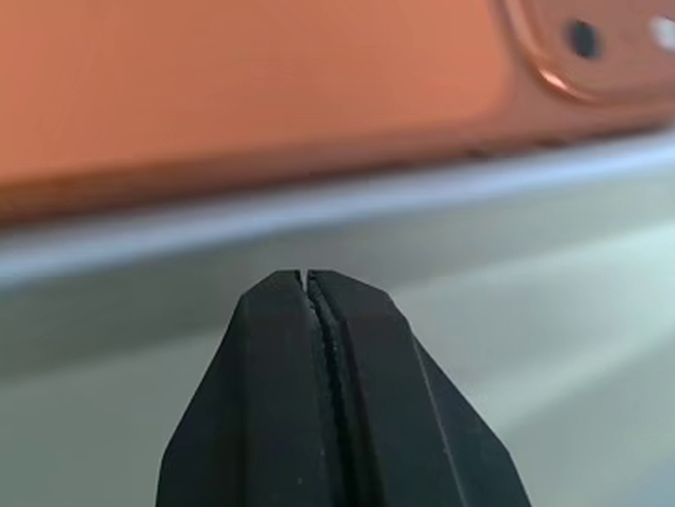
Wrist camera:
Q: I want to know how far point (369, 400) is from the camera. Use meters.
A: Close to 0.068 m.
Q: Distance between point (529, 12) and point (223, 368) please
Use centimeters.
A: About 9.0 cm apart.
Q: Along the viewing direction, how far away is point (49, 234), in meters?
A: Roughly 0.085 m.
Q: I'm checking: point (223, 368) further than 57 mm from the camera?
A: yes
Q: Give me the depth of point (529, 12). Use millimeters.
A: Depth: 131 mm.
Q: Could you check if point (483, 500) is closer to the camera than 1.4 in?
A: no
